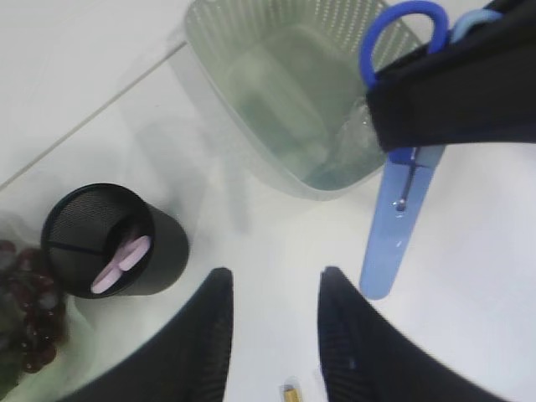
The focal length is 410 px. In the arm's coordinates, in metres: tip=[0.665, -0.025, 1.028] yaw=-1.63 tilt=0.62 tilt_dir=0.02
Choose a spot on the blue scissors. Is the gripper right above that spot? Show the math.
Blue scissors: at (410, 167)
Going straight down, the gripper lands at: (287, 293)
Gap right in the picture ≈ 0.050 m
Gap up in the picture ≈ 0.047 m
Picture right, in the arm's axes = (cos(yaw), sin(yaw)) = (cos(-1.63), sin(-1.63)) = (-0.059, -0.998)
Picture up, in the arm's axes = (-sin(yaw), cos(yaw)) = (0.998, -0.059)
Move = gap right × picture right + gap up × picture up = 0.050 × (-0.059, -0.998) + 0.047 × (0.998, -0.059) = (0.044, -0.053) m
Target = tip + move = (0.665, -0.025) + (0.044, -0.053) = (0.709, -0.078) m
Distance to move = √(0.044² + (-0.053)²) = 0.069 m
Lined up (within 0.02 m)? 0.069 ≥ 0.02, so no
